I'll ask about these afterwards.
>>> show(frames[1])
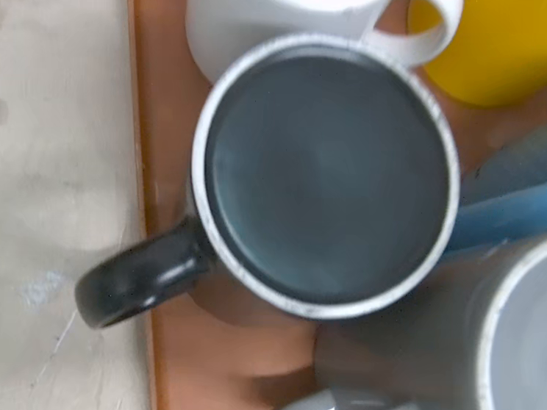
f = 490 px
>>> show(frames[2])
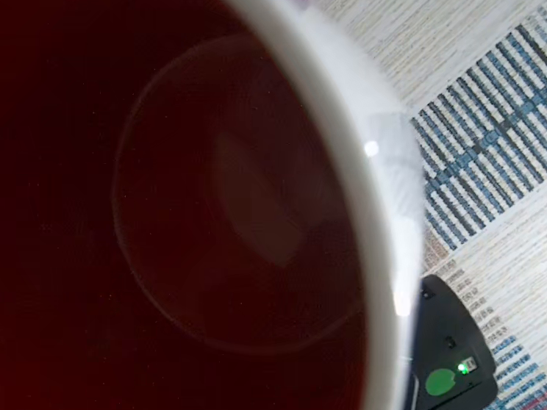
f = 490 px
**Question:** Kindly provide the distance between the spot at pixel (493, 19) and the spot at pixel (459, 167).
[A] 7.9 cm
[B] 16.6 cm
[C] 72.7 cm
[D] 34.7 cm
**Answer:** [B]

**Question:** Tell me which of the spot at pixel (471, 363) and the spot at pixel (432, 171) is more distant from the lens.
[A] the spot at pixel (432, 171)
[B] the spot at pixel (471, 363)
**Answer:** [A]

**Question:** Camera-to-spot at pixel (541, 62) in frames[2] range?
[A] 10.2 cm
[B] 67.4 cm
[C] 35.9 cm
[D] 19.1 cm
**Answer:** [B]

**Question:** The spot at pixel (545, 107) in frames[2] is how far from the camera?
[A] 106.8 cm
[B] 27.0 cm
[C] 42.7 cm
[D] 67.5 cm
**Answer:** [D]

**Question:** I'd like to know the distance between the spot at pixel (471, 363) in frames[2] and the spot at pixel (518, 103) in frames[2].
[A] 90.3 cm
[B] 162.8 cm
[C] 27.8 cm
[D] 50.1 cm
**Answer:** [D]

